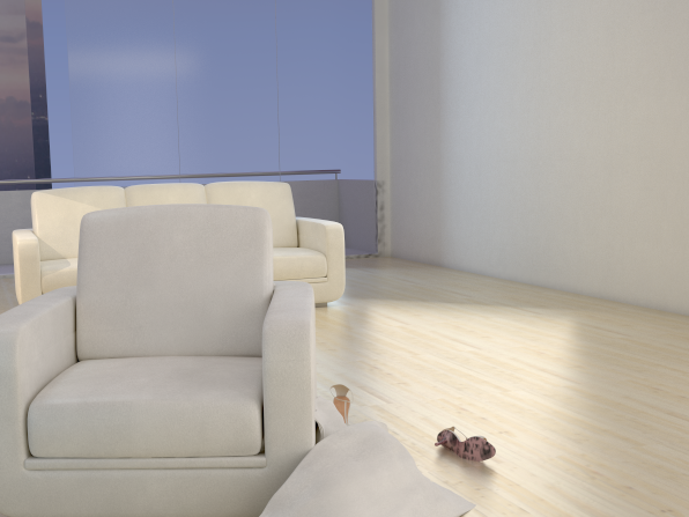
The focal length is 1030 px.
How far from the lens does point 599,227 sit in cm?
715

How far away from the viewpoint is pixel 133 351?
3213mm

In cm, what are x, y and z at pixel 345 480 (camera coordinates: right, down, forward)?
(0, 56, 258)

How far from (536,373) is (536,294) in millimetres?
2752

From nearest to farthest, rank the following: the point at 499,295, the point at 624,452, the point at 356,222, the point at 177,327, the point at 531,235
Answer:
the point at 177,327, the point at 624,452, the point at 499,295, the point at 531,235, the point at 356,222

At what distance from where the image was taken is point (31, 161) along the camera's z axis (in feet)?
52.3

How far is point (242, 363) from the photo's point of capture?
3.08m

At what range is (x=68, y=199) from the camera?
6935 millimetres

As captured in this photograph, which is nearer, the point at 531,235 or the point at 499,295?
the point at 499,295

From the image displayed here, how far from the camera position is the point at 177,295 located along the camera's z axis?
323 cm

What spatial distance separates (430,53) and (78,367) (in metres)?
6.92

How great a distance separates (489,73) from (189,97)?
9.55ft

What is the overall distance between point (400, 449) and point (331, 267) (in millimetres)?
4122

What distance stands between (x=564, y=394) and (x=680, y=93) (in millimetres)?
2775

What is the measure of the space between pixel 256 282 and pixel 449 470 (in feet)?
2.81

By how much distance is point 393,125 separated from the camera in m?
10.3

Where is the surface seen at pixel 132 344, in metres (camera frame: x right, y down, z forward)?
(-0.67, 0.27, 3.21)

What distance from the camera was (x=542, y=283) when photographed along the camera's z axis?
7.85 metres

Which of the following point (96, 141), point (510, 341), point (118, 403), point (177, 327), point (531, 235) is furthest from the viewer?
point (96, 141)

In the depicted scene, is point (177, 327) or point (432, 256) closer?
point (177, 327)

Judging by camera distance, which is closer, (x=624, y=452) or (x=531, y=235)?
(x=624, y=452)

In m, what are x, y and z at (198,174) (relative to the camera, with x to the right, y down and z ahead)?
(-1.40, -0.81, 9.79)

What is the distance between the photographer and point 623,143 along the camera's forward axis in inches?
270
